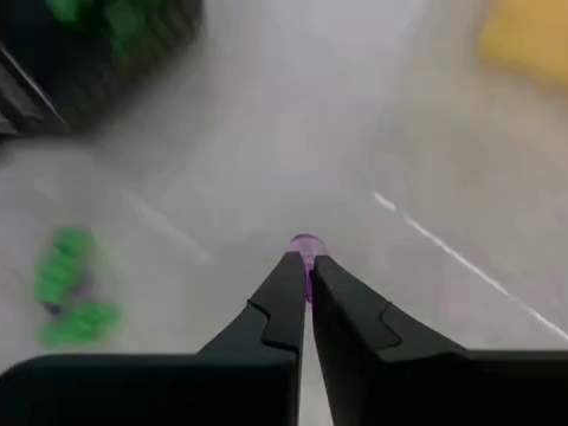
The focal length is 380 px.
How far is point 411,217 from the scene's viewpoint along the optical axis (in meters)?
0.17

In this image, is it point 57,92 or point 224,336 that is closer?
point 224,336

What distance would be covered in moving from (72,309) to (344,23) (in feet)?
0.60

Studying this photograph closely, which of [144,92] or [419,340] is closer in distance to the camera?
[419,340]

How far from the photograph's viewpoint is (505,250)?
16.8cm

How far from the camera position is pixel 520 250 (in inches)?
6.60

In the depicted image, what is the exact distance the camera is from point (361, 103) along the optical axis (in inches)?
6.96

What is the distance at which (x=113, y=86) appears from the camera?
18.2 cm

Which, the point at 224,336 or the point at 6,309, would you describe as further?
the point at 6,309

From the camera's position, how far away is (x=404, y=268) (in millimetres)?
172

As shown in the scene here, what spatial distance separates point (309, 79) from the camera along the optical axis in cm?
17.9

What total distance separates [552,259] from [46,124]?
232mm

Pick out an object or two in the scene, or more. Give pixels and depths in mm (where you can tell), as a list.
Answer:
- green trinket (69, 291): 174 mm
- tiny purple trinket (304, 250)

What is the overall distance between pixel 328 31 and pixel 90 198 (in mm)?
139

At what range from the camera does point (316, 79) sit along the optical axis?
0.18 metres

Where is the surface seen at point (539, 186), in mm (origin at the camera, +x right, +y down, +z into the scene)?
(111, -12, 168)

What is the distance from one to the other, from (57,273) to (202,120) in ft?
0.31

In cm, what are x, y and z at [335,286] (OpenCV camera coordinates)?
(1.1, 1.6, 8.4)
